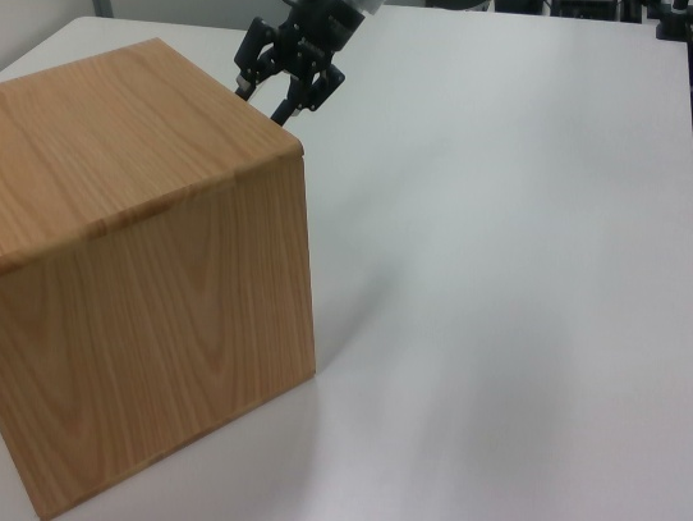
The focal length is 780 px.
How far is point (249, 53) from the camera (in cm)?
86.3
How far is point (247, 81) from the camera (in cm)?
89.0
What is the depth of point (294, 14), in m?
0.868
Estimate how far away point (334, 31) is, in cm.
86.0
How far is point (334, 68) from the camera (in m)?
0.934
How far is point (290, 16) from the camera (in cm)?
87.3
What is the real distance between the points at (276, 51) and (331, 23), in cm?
7.1
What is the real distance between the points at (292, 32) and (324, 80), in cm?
9.3
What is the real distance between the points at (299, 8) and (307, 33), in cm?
2.9
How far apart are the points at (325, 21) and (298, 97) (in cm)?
10.9
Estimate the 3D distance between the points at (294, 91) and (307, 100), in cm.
1.9
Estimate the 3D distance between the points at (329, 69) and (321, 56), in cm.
2.9
